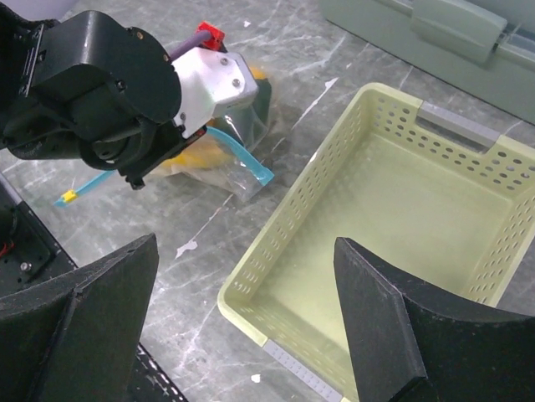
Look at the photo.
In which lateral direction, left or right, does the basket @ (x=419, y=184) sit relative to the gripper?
I'm going with right.
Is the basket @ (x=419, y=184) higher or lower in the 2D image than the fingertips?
In the 2D image, the basket @ (x=419, y=184) appears higher than the fingertips.
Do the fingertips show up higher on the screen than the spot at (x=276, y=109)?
No.
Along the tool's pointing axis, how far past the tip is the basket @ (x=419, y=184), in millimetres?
211 millimetres along the approach axis.
